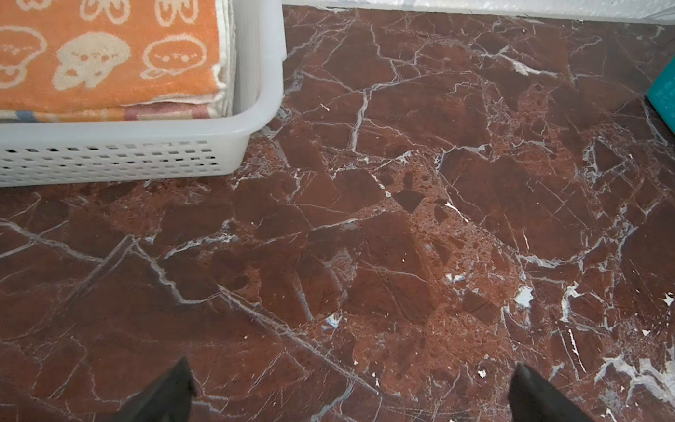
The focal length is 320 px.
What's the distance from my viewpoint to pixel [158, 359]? 23.2 centimetres
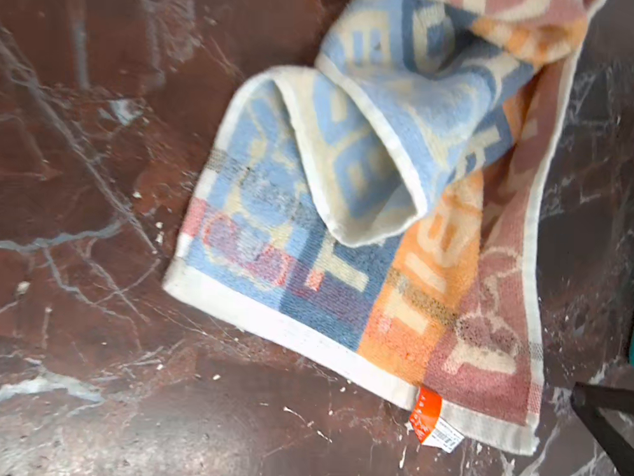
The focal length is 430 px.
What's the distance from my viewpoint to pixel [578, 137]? 38.7 centimetres
